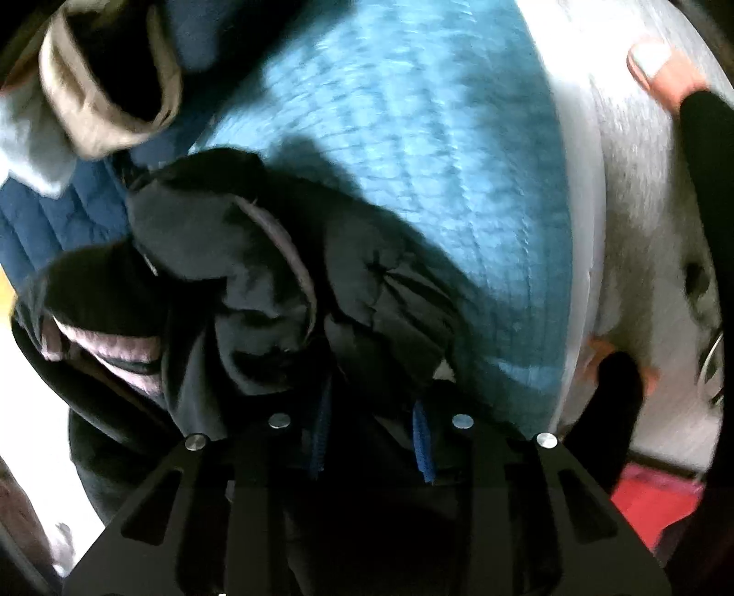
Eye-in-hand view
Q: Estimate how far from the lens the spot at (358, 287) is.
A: Close to 9.9 centimetres.
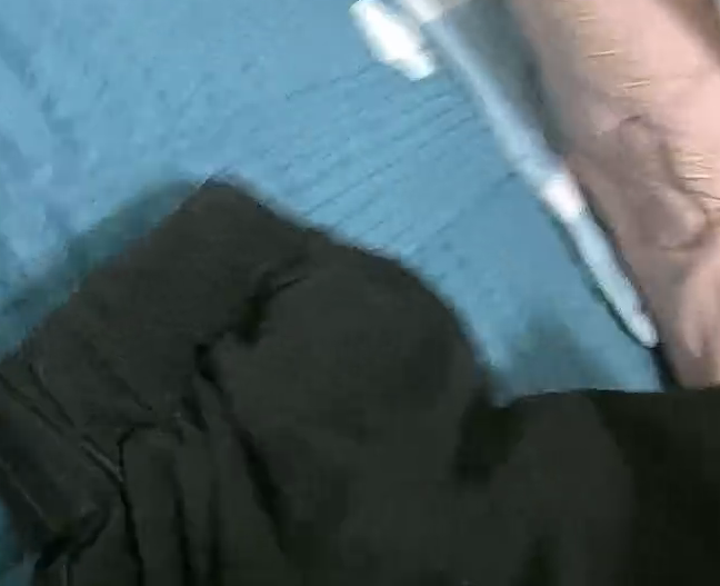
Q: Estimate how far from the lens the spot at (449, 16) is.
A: Close to 30.9 centimetres.
